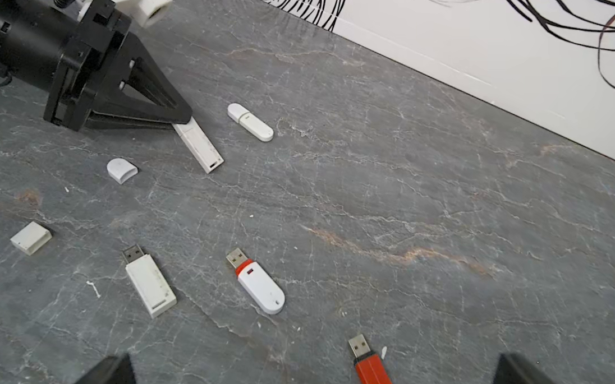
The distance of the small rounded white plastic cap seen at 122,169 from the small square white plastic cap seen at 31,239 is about 80 mm.
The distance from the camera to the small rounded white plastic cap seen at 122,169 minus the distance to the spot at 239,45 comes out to -168 mm.
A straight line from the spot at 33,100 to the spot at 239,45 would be 239 mm long.
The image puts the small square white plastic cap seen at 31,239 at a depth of 274 mm.
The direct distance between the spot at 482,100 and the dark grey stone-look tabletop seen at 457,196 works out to 233 mm.
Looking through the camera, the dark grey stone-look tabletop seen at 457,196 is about 390 mm away.
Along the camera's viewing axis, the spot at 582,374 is 294 mm out.
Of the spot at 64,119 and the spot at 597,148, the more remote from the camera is the spot at 597,148.
